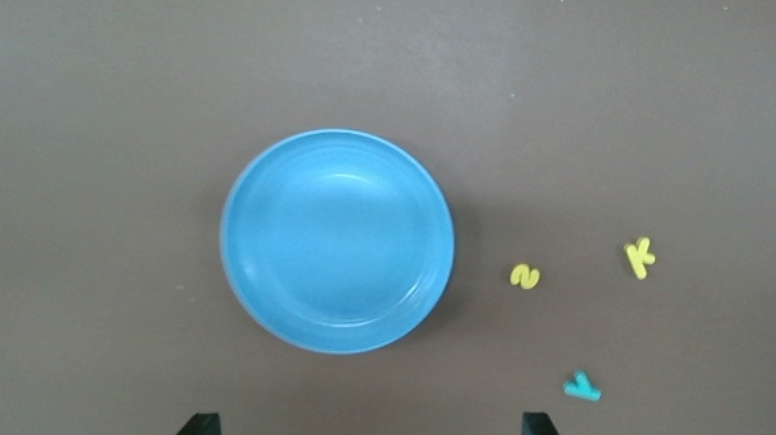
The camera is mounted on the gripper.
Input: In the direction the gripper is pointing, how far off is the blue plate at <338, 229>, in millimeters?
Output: 292 mm
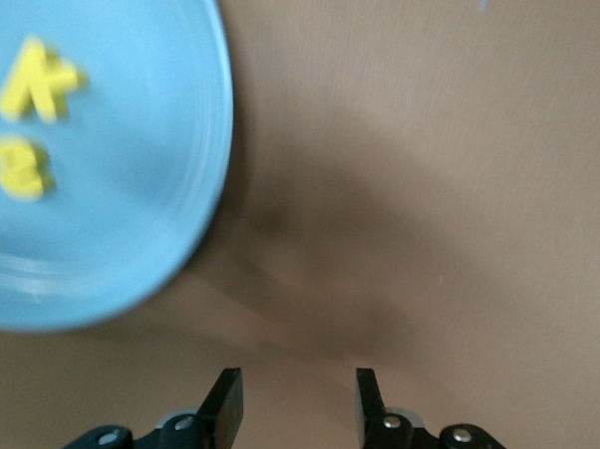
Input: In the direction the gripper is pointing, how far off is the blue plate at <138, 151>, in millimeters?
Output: 11 mm
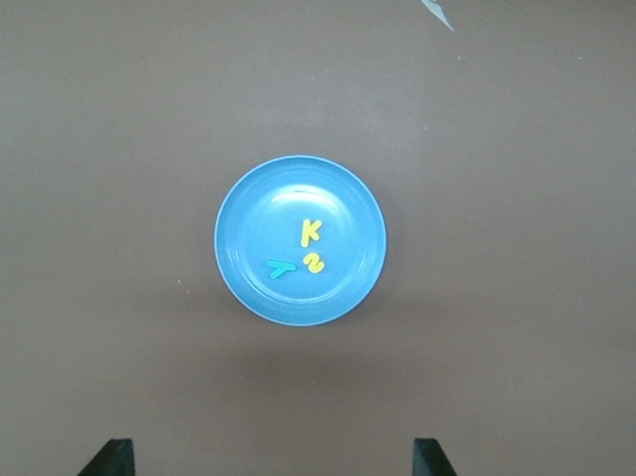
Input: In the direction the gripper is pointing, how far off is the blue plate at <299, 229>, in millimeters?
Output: 405 mm
